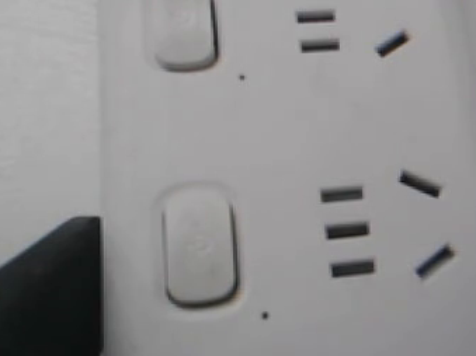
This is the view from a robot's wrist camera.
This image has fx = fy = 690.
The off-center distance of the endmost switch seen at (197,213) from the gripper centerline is 2.1 cm left.
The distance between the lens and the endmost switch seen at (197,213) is 11.5 cm.
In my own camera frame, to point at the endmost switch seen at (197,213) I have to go up.
